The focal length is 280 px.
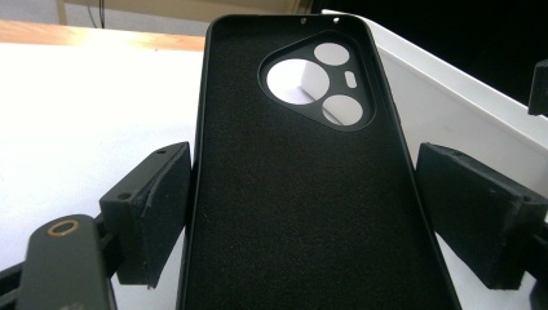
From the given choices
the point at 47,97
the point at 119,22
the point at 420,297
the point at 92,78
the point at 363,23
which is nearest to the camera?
the point at 420,297

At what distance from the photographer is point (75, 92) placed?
0.230 metres

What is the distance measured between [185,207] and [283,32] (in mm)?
95

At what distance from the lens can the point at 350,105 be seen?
30.7 cm

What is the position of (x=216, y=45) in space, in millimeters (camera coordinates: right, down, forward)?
(-26, -49, 125)

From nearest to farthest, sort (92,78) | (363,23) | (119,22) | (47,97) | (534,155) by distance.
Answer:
(363,23) → (534,155) → (47,97) → (92,78) → (119,22)

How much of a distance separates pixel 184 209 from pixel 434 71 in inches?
13.03

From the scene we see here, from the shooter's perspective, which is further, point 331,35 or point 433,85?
point 433,85

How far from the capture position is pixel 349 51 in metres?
0.130

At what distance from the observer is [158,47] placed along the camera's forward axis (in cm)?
38.2

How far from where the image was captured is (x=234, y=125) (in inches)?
4.14

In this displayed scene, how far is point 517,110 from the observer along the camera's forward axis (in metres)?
0.267

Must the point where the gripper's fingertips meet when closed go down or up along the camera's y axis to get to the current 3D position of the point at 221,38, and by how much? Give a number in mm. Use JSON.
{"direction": "up", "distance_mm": 56}

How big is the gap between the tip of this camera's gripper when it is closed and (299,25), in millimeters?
69

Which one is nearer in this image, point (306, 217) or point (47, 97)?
point (306, 217)

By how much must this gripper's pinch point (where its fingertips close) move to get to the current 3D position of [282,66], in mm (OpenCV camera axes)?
(2, -130, 293)

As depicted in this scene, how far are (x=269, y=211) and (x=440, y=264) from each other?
2.06 inches

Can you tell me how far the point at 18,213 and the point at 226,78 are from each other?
0.134m

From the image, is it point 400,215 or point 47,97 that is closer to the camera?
point 400,215

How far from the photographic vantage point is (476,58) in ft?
2.089

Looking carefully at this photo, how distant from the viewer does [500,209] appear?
0.060 m

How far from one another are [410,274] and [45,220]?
17.4 centimetres

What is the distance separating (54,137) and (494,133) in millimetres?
317

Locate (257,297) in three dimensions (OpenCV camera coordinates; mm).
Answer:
(-5, 40, 79)

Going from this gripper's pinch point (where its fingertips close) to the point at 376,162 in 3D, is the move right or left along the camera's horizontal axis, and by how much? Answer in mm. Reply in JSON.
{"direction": "right", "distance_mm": 26}

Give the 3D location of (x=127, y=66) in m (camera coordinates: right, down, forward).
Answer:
(-0.149, -0.090, 0.283)

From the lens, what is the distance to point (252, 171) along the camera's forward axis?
0.097 metres
